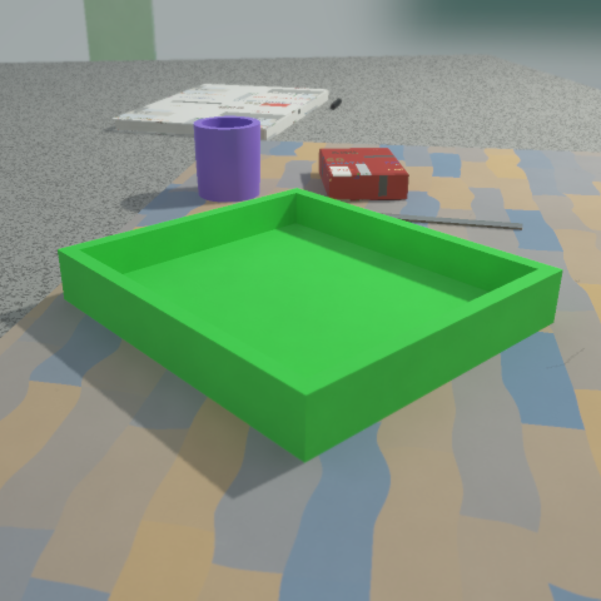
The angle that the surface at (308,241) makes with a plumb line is 90 deg.
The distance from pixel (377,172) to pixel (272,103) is 25.4 cm.
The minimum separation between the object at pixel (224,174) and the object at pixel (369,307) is 5.2 cm.
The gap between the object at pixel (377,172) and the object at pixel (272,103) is 9.7 cm.
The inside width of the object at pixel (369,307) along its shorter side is 10.9 cm.
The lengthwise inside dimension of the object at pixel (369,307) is 12.2 cm.
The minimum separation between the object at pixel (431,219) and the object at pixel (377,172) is 2.6 cm.
